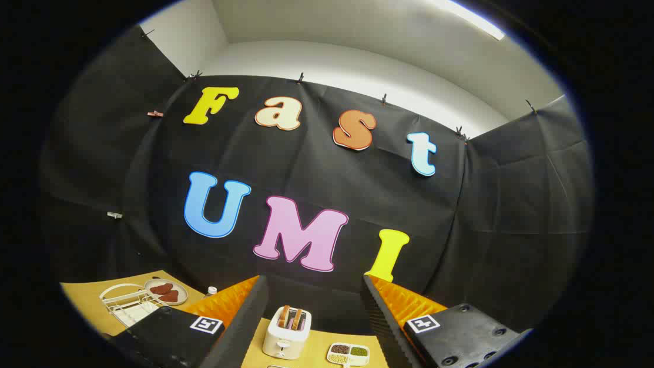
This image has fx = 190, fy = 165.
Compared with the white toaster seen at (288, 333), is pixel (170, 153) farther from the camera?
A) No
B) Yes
B) Yes
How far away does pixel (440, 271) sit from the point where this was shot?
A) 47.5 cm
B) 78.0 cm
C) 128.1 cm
B) 78.0 cm
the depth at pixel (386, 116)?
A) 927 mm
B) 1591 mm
A) 927 mm
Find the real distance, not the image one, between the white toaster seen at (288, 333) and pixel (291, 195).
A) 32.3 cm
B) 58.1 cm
B) 58.1 cm
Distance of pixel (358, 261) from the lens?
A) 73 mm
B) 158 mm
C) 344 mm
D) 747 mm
D) 747 mm
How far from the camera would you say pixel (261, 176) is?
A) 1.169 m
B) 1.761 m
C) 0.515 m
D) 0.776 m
D) 0.776 m
